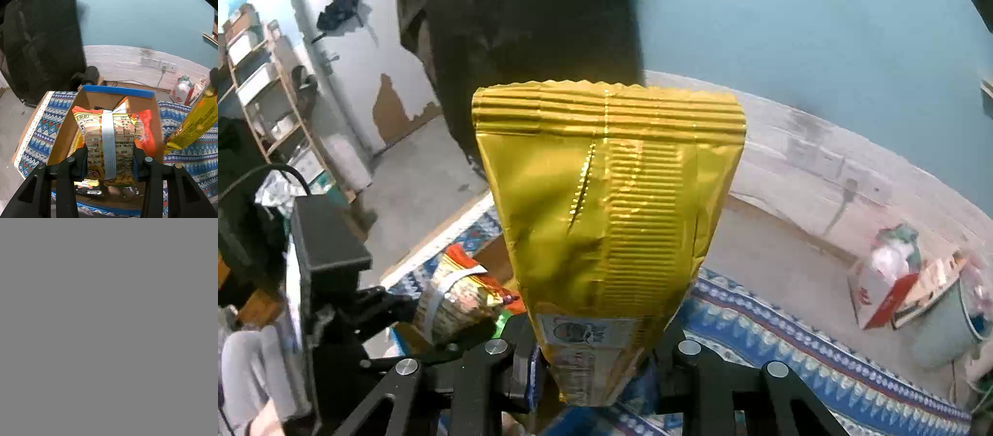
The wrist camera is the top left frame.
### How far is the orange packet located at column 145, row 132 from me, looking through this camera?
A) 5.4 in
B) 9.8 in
B

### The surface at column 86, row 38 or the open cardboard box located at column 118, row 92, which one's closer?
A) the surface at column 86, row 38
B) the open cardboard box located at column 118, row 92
B

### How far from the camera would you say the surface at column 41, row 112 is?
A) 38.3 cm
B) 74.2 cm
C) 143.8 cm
A

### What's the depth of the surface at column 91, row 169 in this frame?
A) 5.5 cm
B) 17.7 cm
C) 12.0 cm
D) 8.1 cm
D

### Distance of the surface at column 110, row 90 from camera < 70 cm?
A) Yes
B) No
A

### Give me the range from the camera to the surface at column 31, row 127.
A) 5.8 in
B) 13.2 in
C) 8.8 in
B

